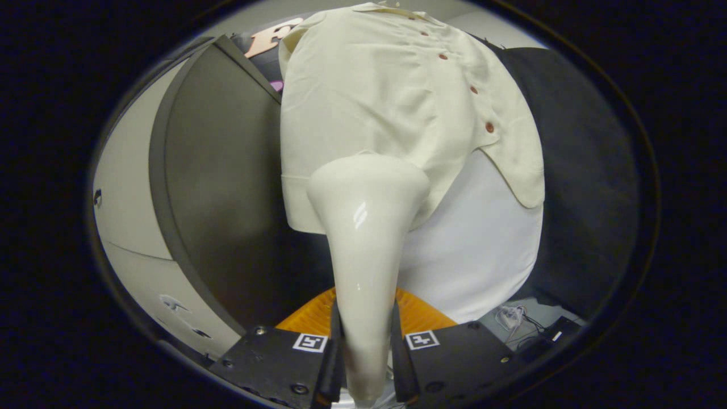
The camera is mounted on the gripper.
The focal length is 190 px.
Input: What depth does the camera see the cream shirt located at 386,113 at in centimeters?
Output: 17.3
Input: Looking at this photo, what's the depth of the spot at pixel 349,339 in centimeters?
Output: 9.0
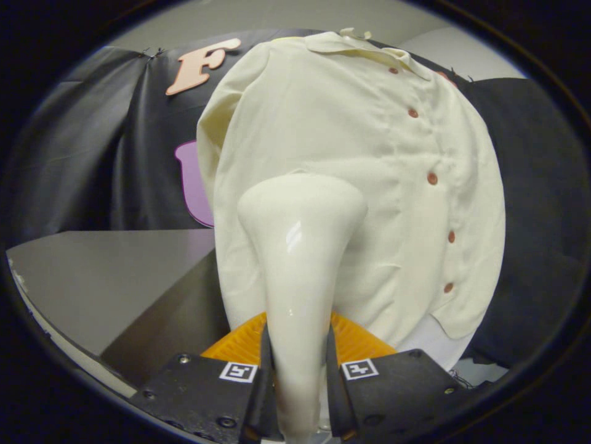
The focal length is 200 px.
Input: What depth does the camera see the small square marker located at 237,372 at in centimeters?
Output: 5.8
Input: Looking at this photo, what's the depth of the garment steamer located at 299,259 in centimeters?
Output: 11.5
